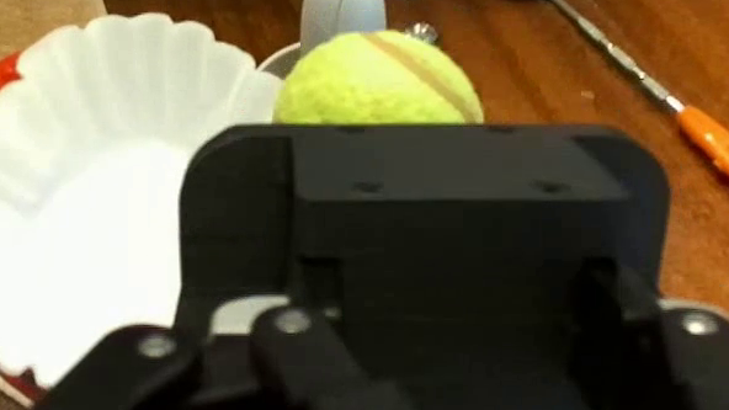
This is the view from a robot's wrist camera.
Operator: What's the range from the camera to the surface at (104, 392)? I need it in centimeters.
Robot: 10.5 cm from the camera.
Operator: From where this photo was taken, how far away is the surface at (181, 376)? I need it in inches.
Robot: Its depth is about 4.4 in.
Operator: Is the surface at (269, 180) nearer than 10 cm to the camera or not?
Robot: no
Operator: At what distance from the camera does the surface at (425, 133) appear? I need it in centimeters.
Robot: I'd say 16.7 cm.
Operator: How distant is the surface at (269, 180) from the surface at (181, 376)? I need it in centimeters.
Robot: About 5.7 cm apart.
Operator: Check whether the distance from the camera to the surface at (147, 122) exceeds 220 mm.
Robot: yes
